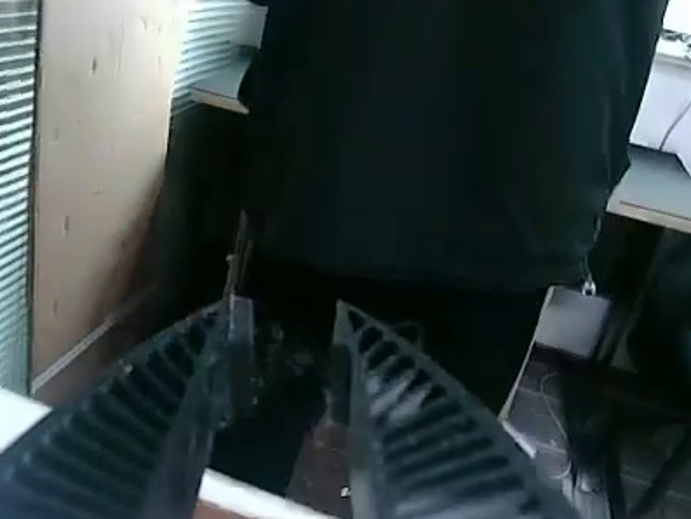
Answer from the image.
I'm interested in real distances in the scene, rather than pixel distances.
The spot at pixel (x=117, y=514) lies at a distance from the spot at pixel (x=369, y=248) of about 72.1 cm.
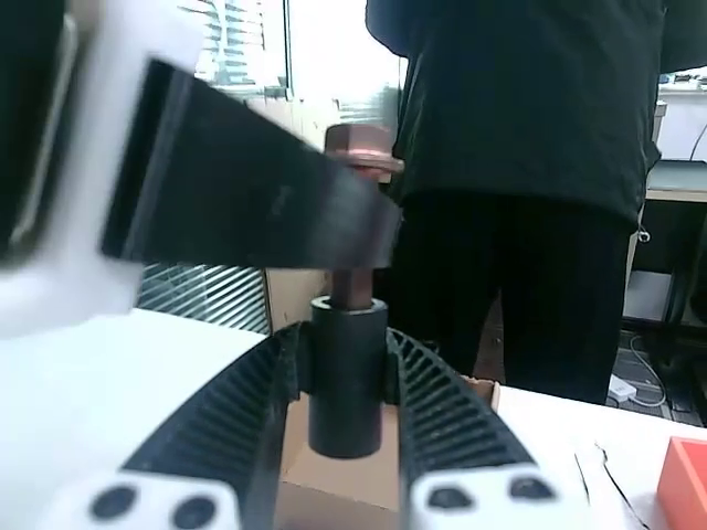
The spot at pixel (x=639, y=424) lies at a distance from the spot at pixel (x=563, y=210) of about 38.1 cm.
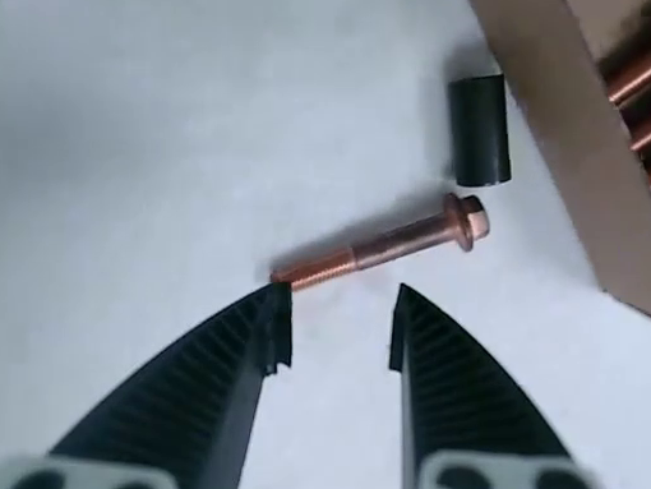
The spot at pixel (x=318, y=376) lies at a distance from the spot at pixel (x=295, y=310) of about 2.6 cm.
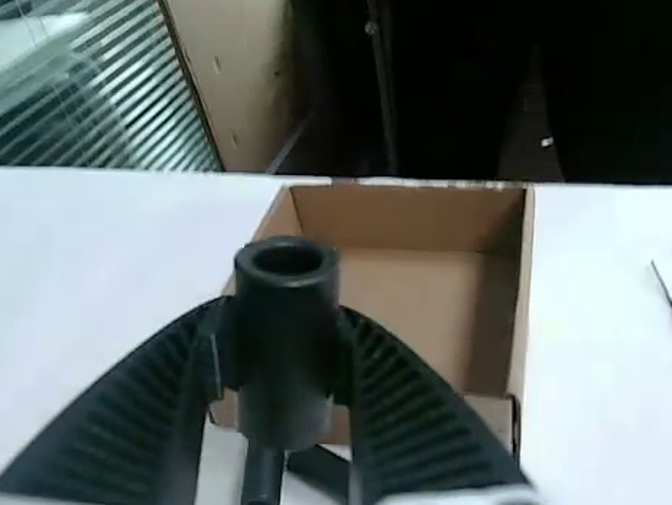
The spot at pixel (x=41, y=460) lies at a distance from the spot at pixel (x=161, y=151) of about 106.9 cm.
